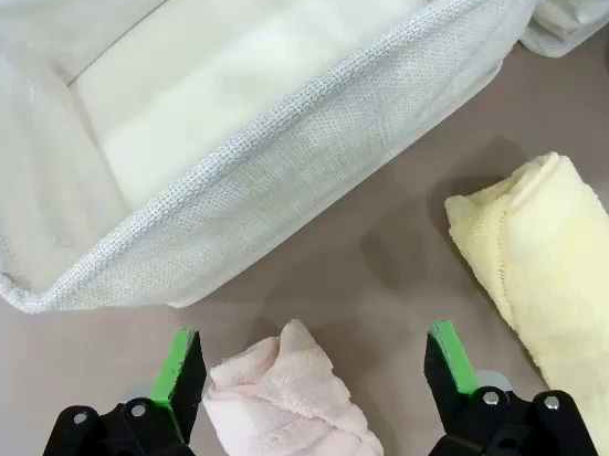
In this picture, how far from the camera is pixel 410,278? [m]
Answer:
0.234
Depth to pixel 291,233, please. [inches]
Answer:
9.5
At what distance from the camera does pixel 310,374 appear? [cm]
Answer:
18.2
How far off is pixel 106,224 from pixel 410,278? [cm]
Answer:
18.8
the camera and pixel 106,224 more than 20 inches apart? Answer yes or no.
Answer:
no
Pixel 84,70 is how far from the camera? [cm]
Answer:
27.3
